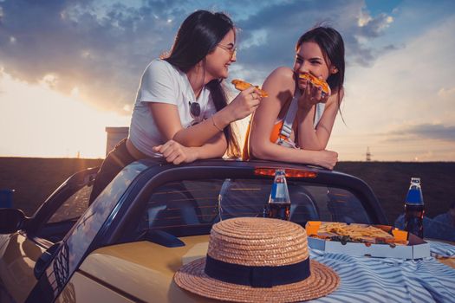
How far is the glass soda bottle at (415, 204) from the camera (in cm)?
265.6
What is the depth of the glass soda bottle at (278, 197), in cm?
224.4
